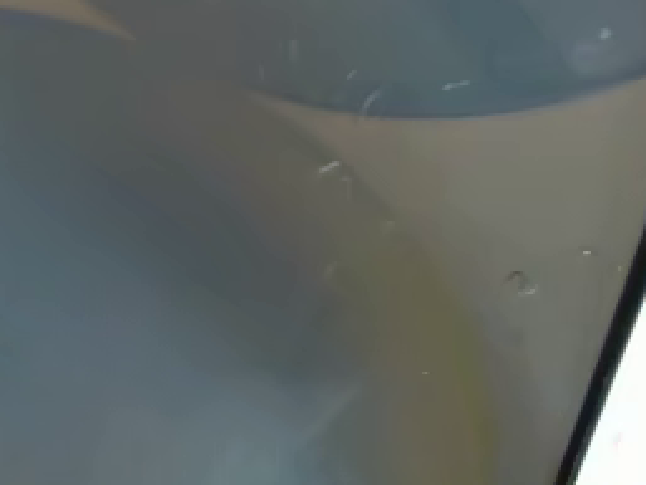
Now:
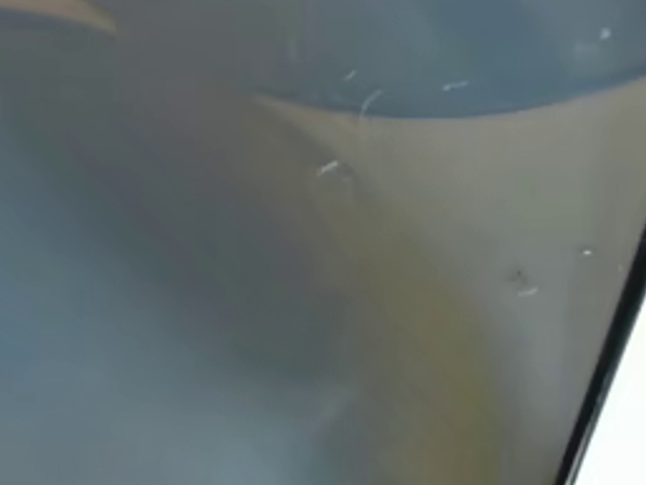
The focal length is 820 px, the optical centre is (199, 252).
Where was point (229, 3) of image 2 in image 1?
moved
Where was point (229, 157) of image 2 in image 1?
moved
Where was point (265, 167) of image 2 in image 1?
moved
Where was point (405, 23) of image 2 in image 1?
moved
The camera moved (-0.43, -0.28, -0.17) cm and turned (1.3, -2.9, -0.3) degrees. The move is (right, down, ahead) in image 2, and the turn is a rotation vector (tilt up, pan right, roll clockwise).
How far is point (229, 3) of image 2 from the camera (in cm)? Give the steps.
Same point in image 1: it moved, so can't triangulate
Depth ≈ 5.6 cm
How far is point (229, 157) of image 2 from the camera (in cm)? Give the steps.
Same point in image 1: it moved, so can't triangulate
Depth ≈ 6.2 cm
